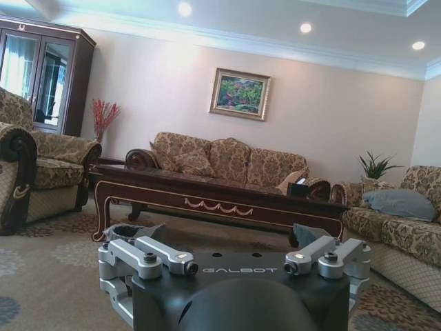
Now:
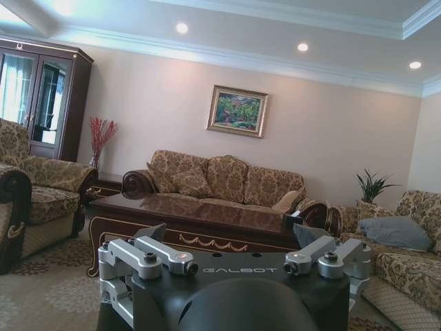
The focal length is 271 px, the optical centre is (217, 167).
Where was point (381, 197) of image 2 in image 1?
[384, 178]
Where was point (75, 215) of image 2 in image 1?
[79, 189]
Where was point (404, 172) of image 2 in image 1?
[406, 155]
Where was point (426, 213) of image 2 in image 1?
[430, 186]
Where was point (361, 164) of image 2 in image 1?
[363, 147]
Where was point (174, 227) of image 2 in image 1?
[180, 192]
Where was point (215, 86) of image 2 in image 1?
[217, 69]
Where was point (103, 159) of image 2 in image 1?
[105, 142]
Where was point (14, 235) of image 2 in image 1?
[19, 196]
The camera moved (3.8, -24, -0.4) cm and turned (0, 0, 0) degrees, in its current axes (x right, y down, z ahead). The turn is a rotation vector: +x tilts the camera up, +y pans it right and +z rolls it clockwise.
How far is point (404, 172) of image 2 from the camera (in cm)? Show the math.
Same point in image 1: (406, 155)
Lens distortion: small
With the camera's turn undone = (406, 155) rotated by (0, 0, 0) degrees = (406, 155)
Parallax in y = 155 − 172 = -17 px
Pixels from centre = 155 − 167 = -12 px
Depth = (focal length × move down − pixels from centre × move ahead) ÷ parallax = (271 × (-24) − (-12) × (-0.4)) ÷ (-17) = (-6504 − 4.8) ÷ (-17) = -6508.8 ÷ (-17) = 382.9 cm
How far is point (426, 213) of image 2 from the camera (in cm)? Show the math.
Same point in image 1: (430, 186)
Lens distortion: small
With the camera's turn undone = (430, 186) rotated by (0, 0, 0) degrees = (430, 186)
Parallax in y = 186 − 213 = -27 px
Pixels from centre = 186 − 167 = 19 px
Depth = (focal length × move down − pixels from centre × move ahead) ÷ parallax = (271 × (-24) − 19 × (-0.4)) ÷ (-27) = (-6504 − (-7.6)) ÷ (-27) = -6496.4 ÷ (-27) = 240.6 cm
